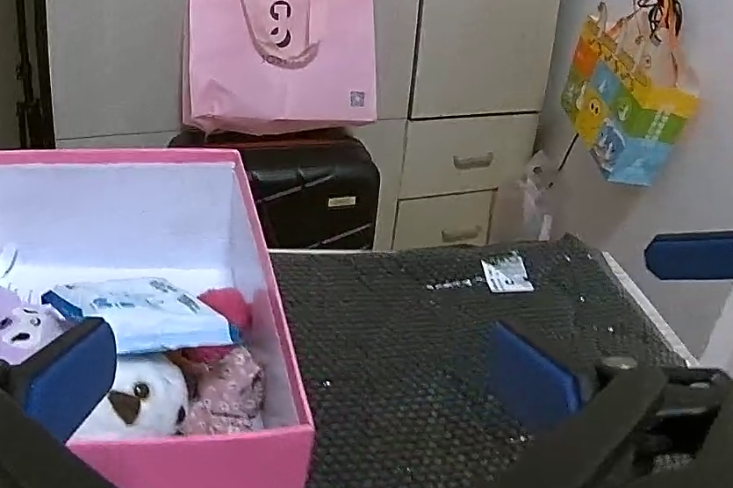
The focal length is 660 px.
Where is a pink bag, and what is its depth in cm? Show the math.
Position in the image: (280, 49)
Opposite edges: (189, 7), (372, 7)
Span in pixels = 372 - 189 = 183 px
Real span ≈ 30.7 cm
Depth = focal length * real span / span in pixels = 660 * 30.7 / 183 = 110.7 cm
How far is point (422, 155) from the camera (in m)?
1.37
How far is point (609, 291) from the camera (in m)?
0.54
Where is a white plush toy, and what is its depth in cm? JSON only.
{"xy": [148, 398], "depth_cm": 31.0}
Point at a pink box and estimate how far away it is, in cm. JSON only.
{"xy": [32, 219], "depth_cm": 48.9}
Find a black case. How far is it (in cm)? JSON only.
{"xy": [314, 183], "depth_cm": 105.1}
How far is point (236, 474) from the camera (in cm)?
25.4
